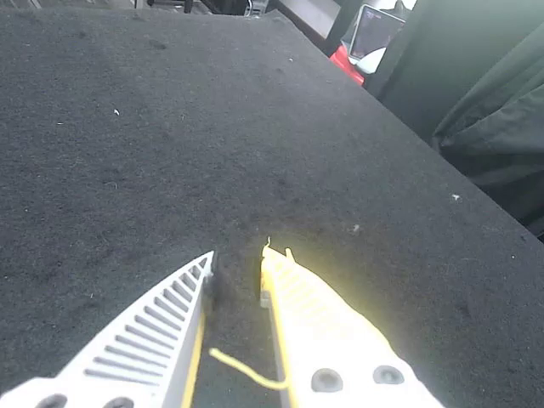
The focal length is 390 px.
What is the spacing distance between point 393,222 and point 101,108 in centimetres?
25.8

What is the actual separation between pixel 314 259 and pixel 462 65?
0.434m

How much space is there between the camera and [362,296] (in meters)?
0.268

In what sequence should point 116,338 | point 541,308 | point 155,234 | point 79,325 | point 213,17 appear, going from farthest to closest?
1. point 213,17
2. point 541,308
3. point 155,234
4. point 79,325
5. point 116,338

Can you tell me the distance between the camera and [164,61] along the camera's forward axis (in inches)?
14.83

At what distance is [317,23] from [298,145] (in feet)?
4.514

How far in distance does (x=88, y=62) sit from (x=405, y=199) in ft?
1.013

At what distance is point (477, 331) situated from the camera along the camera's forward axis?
283 mm

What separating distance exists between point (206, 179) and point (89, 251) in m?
0.100

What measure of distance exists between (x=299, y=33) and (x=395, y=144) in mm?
227

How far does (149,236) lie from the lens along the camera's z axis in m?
0.240

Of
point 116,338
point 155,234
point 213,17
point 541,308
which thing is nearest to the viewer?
point 116,338

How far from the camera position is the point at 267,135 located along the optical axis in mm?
355

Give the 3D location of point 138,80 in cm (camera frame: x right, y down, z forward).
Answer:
(-11.0, -10.5, 34.3)

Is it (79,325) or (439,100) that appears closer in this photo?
(79,325)

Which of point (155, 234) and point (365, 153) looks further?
point (365, 153)

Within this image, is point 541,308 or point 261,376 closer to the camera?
point 261,376

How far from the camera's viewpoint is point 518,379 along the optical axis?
0.267 meters

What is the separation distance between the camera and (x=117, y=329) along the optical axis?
3.60 inches

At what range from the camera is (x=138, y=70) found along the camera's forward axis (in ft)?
1.157

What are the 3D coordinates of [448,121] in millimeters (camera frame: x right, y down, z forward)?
(262, -110, 550)

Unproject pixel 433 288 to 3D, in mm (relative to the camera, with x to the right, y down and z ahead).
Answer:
(130, 69, 297)

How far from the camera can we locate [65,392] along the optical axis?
0.231 feet
